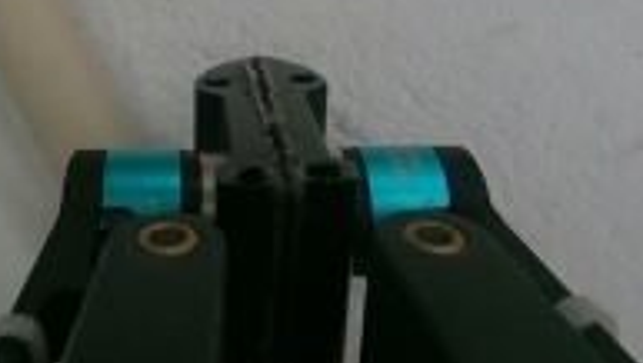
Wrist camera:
From the viewpoint of this photo, the spot at pixel x=198, y=34 is 11.8 cm away.
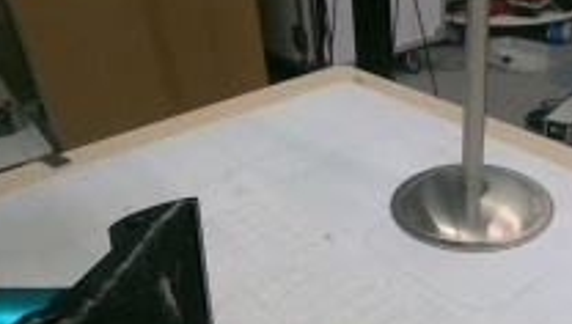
From the viewpoint of this photo, the metal stand seen at x=477, y=207 is 51.1 cm away.
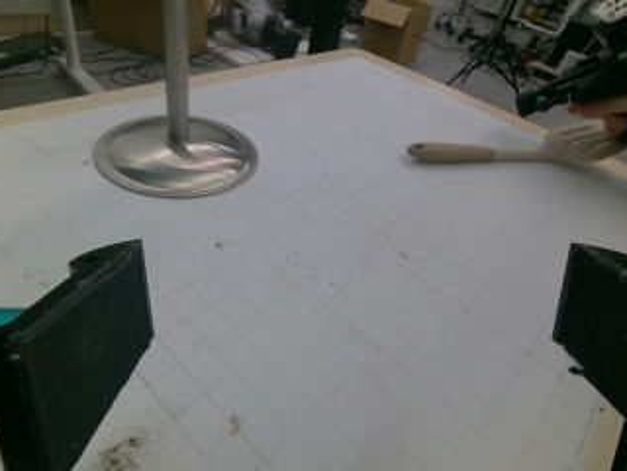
From the viewpoint of this photo, the utensil seen at x=482, y=152 is 50.6 cm away.
